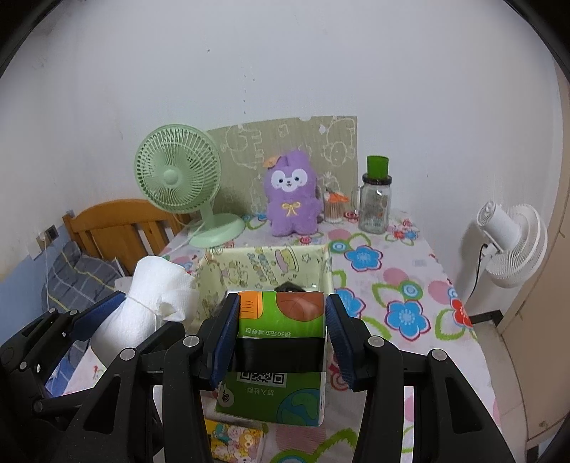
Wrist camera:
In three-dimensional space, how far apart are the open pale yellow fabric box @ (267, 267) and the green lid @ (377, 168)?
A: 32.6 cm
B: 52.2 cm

A

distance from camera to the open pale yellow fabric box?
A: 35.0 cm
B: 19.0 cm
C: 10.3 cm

A

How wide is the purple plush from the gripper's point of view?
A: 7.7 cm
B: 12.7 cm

B

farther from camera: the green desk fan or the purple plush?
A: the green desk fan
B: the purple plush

B

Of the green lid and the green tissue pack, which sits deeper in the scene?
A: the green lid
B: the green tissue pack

A

